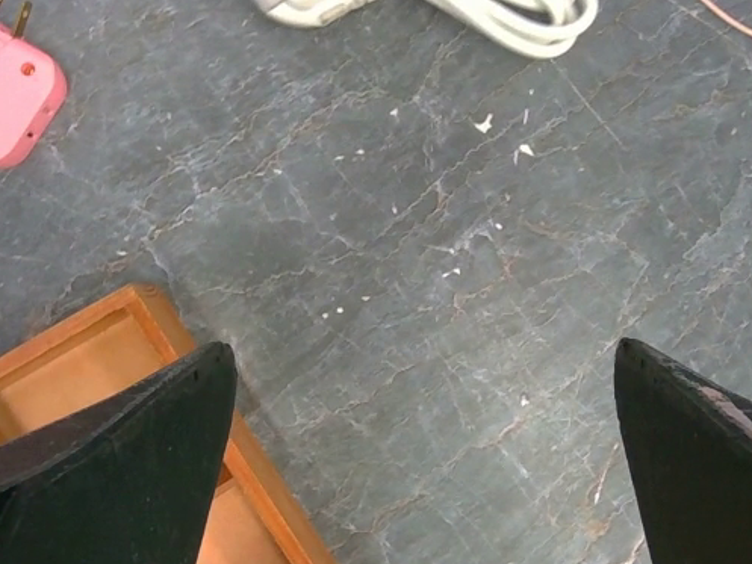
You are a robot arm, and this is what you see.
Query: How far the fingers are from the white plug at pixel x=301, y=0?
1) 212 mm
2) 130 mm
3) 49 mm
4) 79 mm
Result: 1
